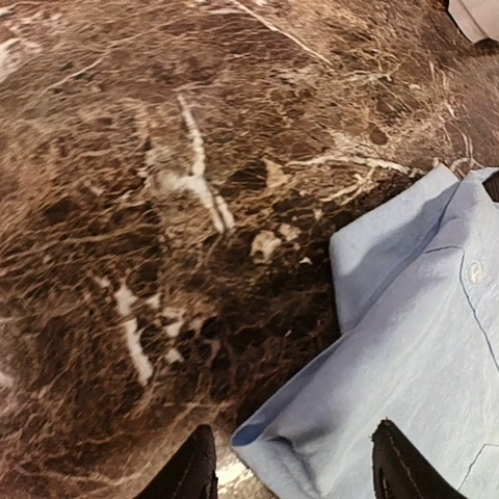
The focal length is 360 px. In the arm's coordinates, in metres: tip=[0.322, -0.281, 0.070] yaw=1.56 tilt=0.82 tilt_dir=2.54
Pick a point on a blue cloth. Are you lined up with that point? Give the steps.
Blue cloth: pixel (449, 350)
Going straight down, the gripper lands at: (228, 406)
Offset right in the picture ≈ 0.099 m
Offset up in the picture ≈ 0.019 m
Picture right, in the arm's axes = (cos(yaw), sin(yaw)) = (cos(1.56), sin(1.56)) = (0.011, 1.000)
Picture up, in the arm's axes = (-sin(yaw), cos(yaw)) = (-1.000, 0.011)
Move = offset right * picture right + offset up * picture up = 0.099 * (0.011, 1.000) + 0.019 * (-1.000, 0.011) = (-0.018, 0.099) m
Target = tip + move = (0.322, -0.281) + (-0.018, 0.099) = (0.304, -0.182) m
Distance to move = sqrt((-0.018)^2 + 0.099^2) = 0.101 m
Lined up (within 0.02 m)? 0.101 >= 0.02, so no
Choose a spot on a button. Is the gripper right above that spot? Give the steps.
Button: pixel (475, 272)
Going straight down, the gripper lands at: (228, 406)
Offset right in the picture ≈ 0.128 m
Offset up in the picture ≈ 0.059 m
Picture right, in the arm's axes = (cos(yaw), sin(yaw)) = (cos(1.56), sin(1.56)) = (0.011, 1.000)
Picture up, in the arm's axes = (-sin(yaw), cos(yaw)) = (-1.000, 0.011)
Move = offset right * picture right + offset up * picture up = 0.128 * (0.011, 1.000) + 0.059 * (-1.000, 0.011) = (-0.058, 0.129) m
Target = tip + move = (0.322, -0.281) + (-0.058, 0.129) = (0.264, -0.152) m
Distance to move = sqrt((-0.058)^2 + 0.129^2) = 0.141 m
Lined up (within 0.02 m)? 0.141 >= 0.02, so no
